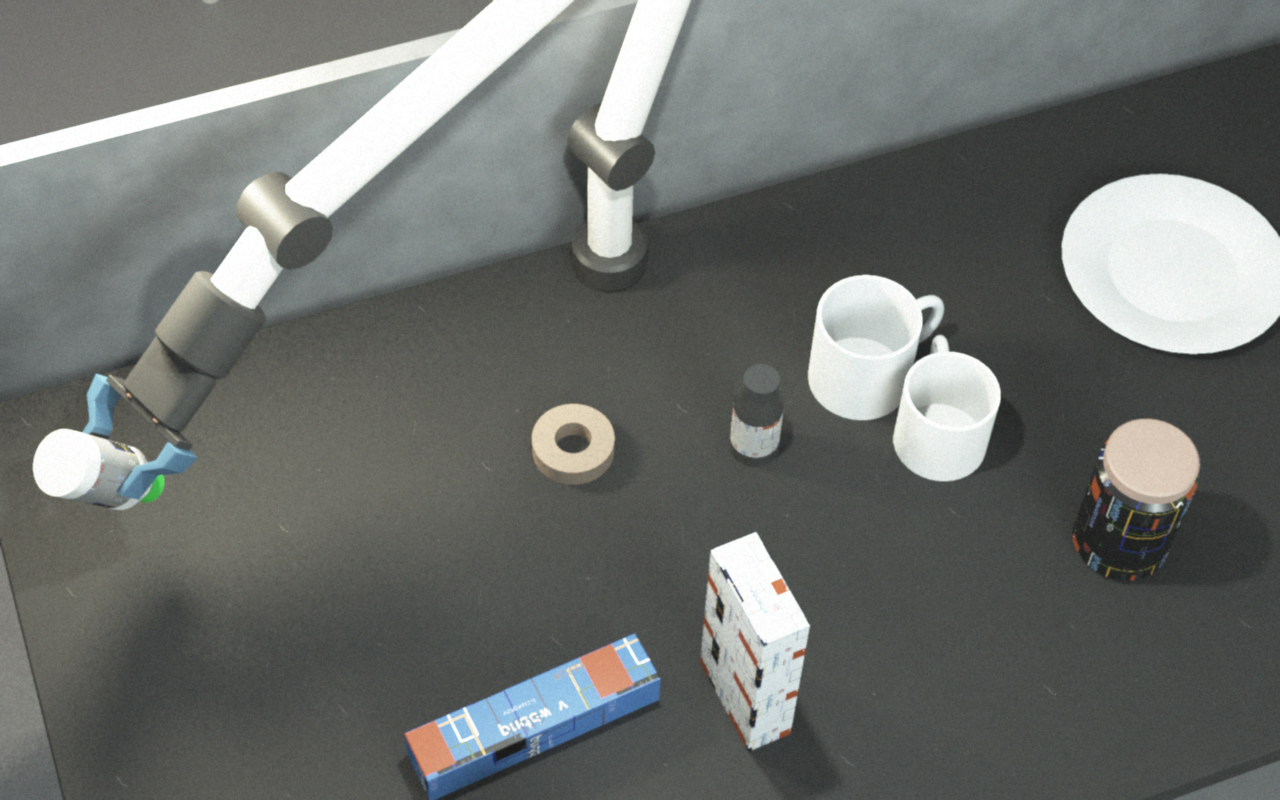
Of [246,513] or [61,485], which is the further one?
[246,513]

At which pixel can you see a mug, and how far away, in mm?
[867,331], 1934 mm

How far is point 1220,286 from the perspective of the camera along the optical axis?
1.987 metres

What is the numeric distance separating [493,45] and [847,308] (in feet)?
1.420

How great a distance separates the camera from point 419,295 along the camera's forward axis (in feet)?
6.448

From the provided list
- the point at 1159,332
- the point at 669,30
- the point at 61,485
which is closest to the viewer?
the point at 61,485

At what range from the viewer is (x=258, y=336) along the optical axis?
1.935 m

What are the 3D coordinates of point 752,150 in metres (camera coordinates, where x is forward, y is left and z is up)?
(2.022, -0.105, 0.233)

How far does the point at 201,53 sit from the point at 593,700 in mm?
1600

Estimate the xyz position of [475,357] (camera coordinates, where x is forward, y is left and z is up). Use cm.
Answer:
(192.7, 14.6, 3.8)

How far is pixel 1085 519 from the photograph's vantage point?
1.785 m

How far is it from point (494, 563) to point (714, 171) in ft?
1.494

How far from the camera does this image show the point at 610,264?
194.6cm

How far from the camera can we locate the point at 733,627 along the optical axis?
162.7 cm

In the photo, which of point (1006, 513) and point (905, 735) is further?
point (1006, 513)

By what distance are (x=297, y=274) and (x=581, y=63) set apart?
0.320m

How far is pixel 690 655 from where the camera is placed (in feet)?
5.781

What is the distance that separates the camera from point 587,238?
1.963 meters

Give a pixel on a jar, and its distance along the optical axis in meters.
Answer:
[1136, 499], 1.713 meters
